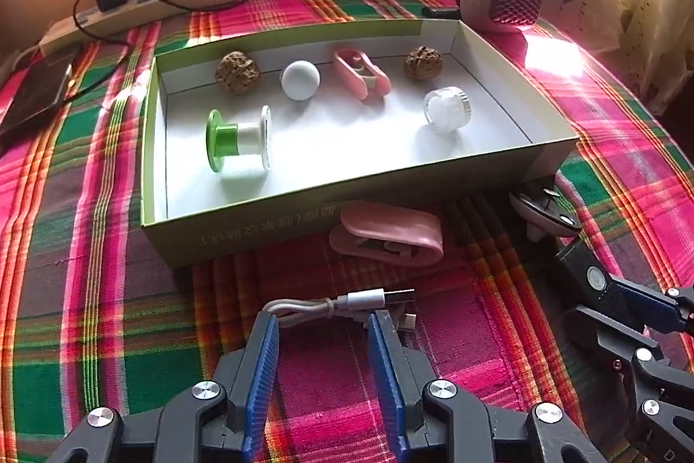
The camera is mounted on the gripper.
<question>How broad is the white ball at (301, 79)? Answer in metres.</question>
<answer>Edge to edge, the white ball at (301, 79) spans 0.025 metres.</answer>
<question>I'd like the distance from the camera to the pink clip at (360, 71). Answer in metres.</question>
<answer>The pink clip at (360, 71) lies at roughly 0.227 metres from the camera.</answer>
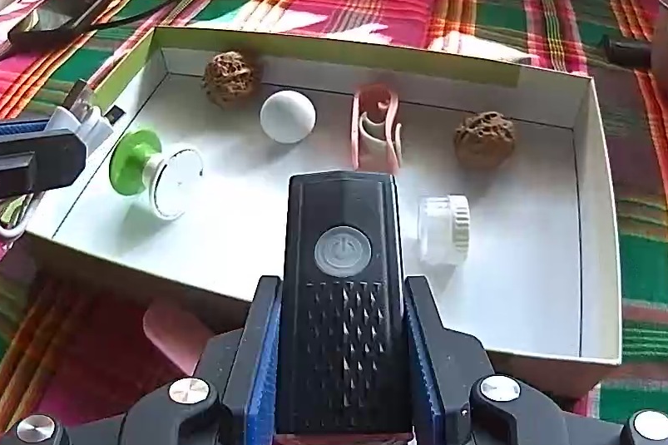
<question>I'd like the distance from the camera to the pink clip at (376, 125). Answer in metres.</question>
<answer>The pink clip at (376, 125) lies at roughly 0.241 metres from the camera.</answer>
